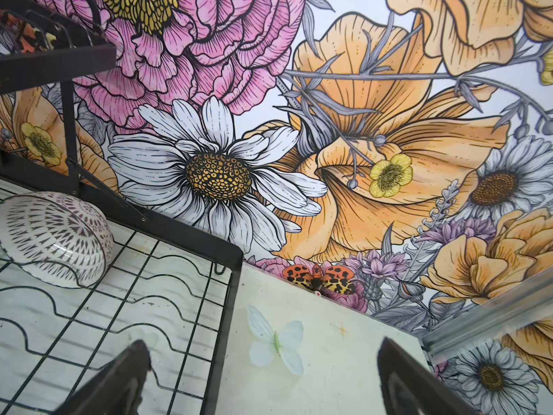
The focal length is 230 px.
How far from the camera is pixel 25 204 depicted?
0.230 m

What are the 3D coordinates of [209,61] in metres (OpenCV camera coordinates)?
(-0.082, -0.164, 0.286)

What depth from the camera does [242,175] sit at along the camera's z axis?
36.0cm

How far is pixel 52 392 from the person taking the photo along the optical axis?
0.188 meters

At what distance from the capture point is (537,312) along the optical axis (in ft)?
1.378

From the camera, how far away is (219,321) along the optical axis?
0.306 m

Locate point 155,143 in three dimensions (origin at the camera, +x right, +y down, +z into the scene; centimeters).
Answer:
(-18.2, -8.8, 34.1)

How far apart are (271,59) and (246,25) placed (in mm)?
41

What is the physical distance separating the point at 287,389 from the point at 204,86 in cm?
39.2

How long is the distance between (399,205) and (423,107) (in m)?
0.132

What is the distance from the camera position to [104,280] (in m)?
0.273

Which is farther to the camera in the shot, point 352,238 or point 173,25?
point 352,238

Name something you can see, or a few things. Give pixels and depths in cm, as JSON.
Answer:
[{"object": "white patterned bowl", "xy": [52, 237], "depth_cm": 26.9}]

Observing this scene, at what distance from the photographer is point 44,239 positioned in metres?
0.264

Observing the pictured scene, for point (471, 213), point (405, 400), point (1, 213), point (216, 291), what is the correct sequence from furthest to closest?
point (471, 213), point (216, 291), point (1, 213), point (405, 400)

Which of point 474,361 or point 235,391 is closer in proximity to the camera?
point 235,391

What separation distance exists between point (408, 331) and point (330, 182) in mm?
416

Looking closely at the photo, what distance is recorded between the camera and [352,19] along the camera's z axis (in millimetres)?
261
